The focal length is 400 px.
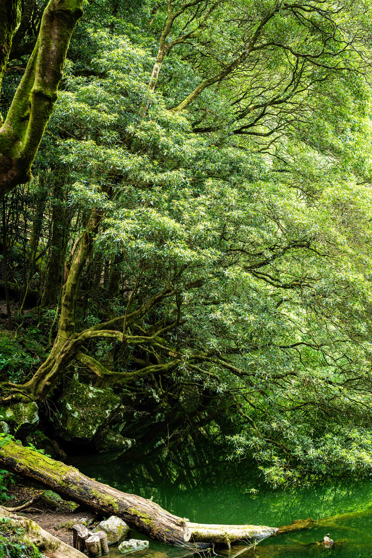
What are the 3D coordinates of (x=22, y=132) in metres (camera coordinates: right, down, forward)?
(-1.50, -1.35, 3.62)

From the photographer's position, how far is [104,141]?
24.7 feet

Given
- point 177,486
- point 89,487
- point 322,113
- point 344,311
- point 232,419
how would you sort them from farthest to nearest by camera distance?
point 232,419, point 322,113, point 177,486, point 344,311, point 89,487

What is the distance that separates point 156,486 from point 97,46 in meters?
10.3

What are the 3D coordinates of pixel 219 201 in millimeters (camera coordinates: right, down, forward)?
(654, -1516, 7766)

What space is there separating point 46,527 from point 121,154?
231 inches

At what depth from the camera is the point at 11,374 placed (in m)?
8.42

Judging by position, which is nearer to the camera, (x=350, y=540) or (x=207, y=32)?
(x=350, y=540)

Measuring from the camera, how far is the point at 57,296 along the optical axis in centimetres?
1109

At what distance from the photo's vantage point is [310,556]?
18.8 ft

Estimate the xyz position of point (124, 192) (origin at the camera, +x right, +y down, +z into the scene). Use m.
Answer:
(-1.14, -1.61, 7.37)

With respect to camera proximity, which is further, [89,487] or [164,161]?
[164,161]

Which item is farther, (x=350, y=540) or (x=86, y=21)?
(x=86, y=21)

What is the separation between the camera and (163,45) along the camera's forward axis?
352 inches

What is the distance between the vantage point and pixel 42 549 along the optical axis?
13.5 feet

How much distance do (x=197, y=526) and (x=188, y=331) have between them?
4.21m

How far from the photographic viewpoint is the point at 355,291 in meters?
7.15

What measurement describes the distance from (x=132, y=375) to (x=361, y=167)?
7423mm

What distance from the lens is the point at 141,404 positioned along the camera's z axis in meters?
13.4

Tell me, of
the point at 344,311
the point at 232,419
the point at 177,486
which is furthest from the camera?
the point at 232,419

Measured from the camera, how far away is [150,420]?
1288 cm

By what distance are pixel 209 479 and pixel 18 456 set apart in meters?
4.75

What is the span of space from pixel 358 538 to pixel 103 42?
9939mm
